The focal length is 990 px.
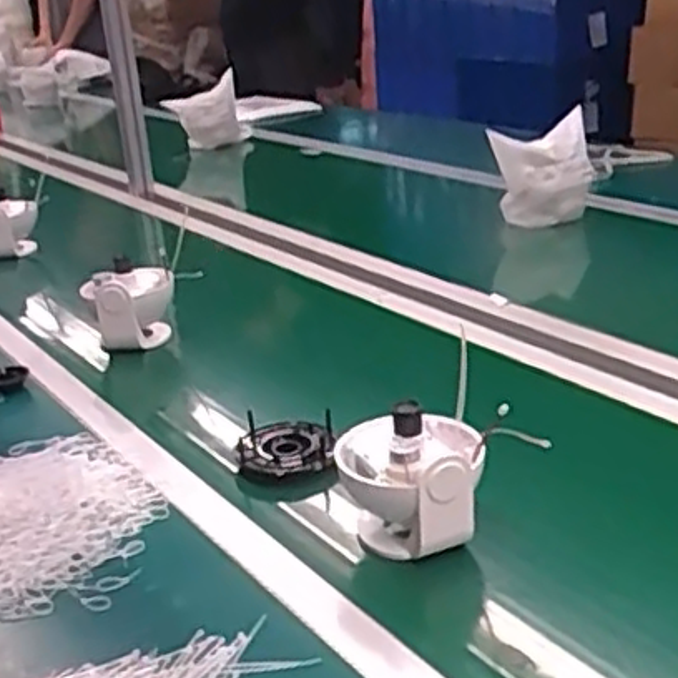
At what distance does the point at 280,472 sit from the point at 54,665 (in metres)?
0.30

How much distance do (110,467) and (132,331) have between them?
314 millimetres

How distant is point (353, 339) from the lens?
137.9 centimetres

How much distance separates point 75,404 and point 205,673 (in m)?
0.57

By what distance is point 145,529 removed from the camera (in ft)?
2.76

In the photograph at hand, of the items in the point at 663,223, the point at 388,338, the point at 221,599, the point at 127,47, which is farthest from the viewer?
the point at 127,47

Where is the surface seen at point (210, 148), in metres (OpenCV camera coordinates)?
(-0.301, -0.443, 2.312)

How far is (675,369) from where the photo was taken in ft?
3.61

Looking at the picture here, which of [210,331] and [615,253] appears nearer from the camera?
[210,331]

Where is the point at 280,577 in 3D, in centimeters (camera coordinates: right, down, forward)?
(-5.1, 20.9, 85.5)

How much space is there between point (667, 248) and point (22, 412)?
1048 mm

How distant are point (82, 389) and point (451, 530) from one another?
586mm

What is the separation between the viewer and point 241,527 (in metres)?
0.88

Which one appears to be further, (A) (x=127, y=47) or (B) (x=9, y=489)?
(A) (x=127, y=47)

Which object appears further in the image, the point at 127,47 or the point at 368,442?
the point at 127,47

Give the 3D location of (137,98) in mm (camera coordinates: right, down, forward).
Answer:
(-570, -677, 2789)

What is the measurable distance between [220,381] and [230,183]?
1062 millimetres

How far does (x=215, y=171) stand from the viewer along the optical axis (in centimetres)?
235.7

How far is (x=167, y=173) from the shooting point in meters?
2.33

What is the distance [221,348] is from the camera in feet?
4.56

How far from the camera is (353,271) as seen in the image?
53.83 inches

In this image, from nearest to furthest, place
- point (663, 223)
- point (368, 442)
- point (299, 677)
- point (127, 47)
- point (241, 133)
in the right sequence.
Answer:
1. point (299, 677)
2. point (368, 442)
3. point (663, 223)
4. point (241, 133)
5. point (127, 47)

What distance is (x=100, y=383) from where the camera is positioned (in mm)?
1243
